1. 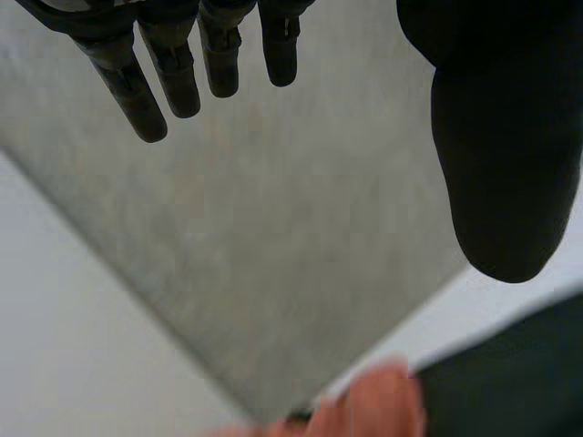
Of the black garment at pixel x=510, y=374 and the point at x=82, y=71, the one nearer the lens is the black garment at pixel x=510, y=374.
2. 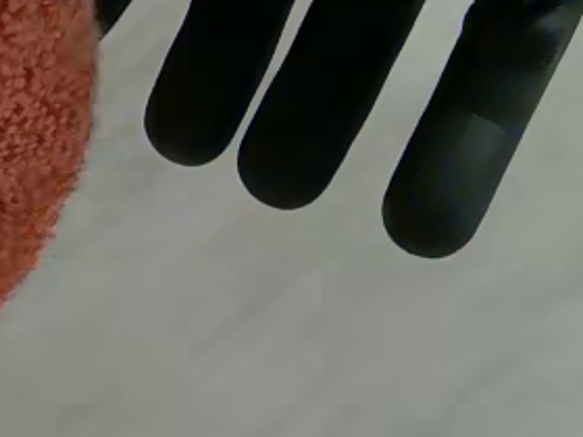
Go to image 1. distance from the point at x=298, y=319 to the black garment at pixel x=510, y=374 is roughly 0.32 metres
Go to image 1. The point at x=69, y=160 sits 0.53 metres from the camera.
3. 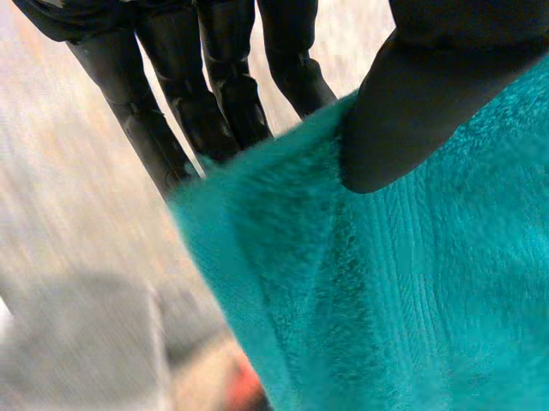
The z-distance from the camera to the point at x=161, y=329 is 0.34 metres.
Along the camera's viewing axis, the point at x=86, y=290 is 0.62 metres out.
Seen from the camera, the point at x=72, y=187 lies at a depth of 0.60 metres.
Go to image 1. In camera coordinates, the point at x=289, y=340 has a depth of 0.59 metres.
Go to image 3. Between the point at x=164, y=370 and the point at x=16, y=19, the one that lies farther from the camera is the point at x=16, y=19.
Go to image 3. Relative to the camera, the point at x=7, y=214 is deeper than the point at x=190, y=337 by 0.23 metres.
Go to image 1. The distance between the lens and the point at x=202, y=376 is 0.57 metres.
